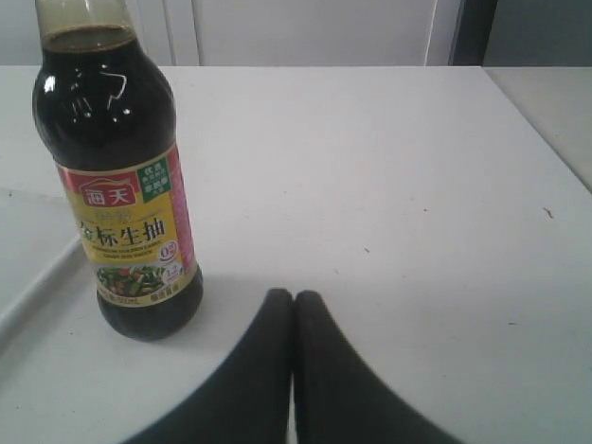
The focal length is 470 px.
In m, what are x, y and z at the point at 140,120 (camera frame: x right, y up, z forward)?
(-0.072, 0.047, 0.214)

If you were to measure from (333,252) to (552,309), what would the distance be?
15.8 centimetres

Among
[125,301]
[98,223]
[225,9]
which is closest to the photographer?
[98,223]

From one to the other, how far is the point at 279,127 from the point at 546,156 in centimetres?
28.5

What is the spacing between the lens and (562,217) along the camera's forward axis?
16.03 inches

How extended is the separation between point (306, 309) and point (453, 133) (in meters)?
0.469

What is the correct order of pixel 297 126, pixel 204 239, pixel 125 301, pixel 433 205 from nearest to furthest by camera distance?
pixel 125 301 → pixel 204 239 → pixel 433 205 → pixel 297 126

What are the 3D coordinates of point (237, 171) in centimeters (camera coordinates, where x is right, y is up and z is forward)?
(-5.9, 5.1, 46.8)

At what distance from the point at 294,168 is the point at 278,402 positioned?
1.340ft

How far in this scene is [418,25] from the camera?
1039 mm

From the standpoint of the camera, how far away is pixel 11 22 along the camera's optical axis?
1022 mm

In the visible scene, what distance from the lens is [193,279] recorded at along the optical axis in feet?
0.976

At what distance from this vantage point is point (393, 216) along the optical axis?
1.343 feet

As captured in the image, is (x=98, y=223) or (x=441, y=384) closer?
(x=98, y=223)

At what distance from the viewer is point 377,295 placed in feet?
1.112

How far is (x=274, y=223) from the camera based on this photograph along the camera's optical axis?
40.3 cm

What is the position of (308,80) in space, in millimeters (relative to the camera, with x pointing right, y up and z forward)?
(17, 198, 646)

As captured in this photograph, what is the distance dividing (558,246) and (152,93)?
0.329 meters

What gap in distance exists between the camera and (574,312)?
1.070ft

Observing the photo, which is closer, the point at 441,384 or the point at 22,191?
the point at 441,384

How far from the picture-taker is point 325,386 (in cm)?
7.6

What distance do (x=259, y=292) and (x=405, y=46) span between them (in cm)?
90.2
